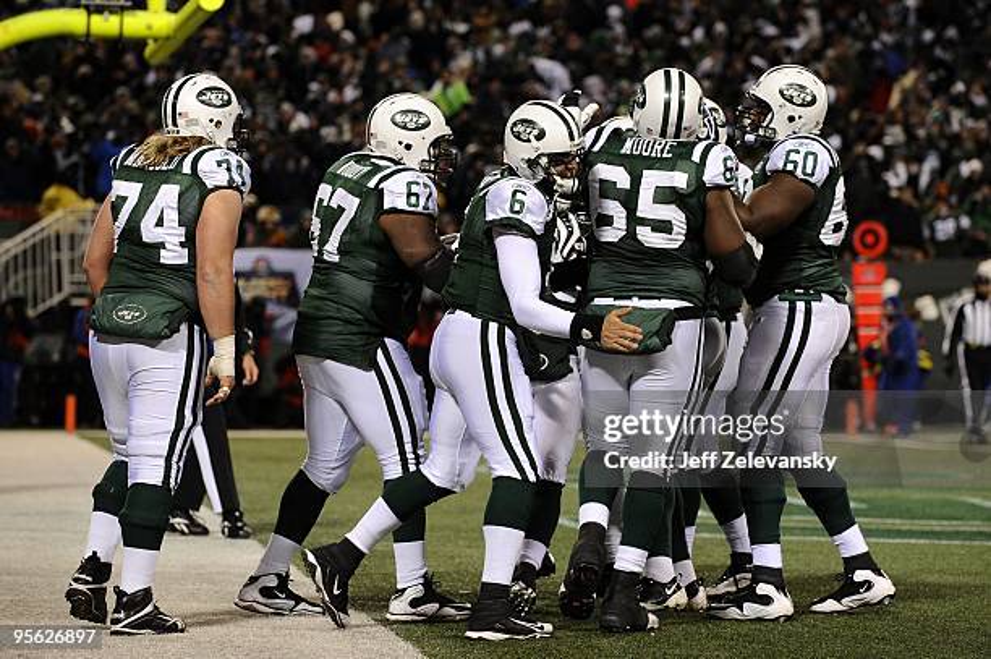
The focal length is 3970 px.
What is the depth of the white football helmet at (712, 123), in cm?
1525.0
